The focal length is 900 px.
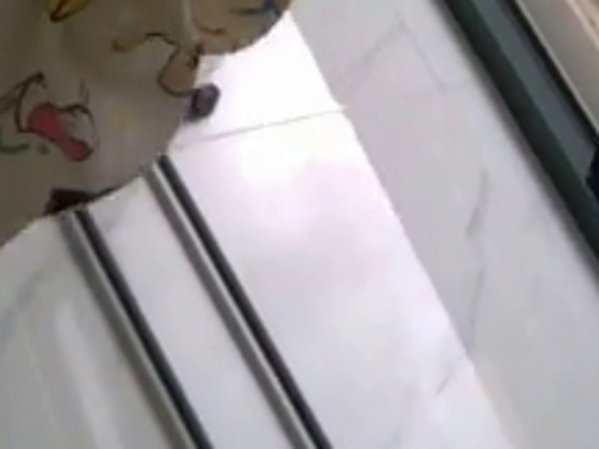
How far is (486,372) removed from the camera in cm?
132.9

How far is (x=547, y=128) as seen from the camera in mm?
1510

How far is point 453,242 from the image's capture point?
55.12 inches

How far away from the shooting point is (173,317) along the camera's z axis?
115.7 centimetres

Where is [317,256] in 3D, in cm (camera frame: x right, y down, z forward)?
(2.4, 4.4, 129.0)

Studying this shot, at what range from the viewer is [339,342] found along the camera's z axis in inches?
49.16

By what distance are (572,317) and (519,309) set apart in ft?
0.302

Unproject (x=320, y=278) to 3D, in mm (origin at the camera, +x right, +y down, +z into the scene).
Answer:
(27, 74, 1277)

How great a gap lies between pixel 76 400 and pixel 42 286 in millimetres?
147

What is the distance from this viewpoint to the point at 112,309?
1.125m

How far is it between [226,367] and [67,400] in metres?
0.210

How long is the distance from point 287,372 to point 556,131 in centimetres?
63.8

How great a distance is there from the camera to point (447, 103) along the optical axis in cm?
151.3

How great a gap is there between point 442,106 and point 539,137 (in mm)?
164

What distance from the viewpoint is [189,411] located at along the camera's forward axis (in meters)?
1.109

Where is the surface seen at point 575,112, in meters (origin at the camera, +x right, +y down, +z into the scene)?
(0.451, -0.188, 1.537)

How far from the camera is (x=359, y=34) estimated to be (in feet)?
4.925
